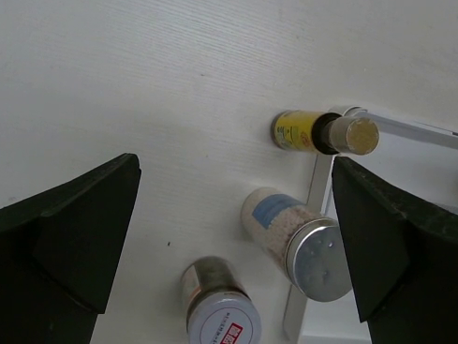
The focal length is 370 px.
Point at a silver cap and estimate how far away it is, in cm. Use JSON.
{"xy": [317, 263], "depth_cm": 26.1}
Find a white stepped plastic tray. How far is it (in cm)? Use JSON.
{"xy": [421, 158], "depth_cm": 45.1}
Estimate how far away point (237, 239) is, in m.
0.40
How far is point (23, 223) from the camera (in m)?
0.08
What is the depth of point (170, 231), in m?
0.38
